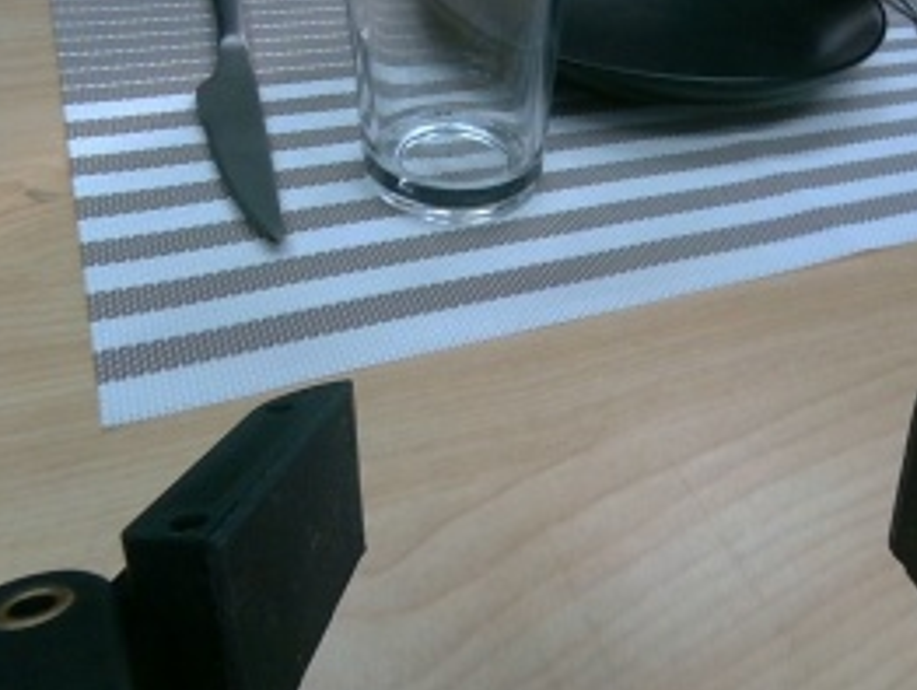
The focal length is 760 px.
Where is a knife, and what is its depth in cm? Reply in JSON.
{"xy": [239, 124], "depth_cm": 25.5}
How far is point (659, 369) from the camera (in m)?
0.206
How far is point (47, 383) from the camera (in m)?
0.181
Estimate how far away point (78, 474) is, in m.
0.165
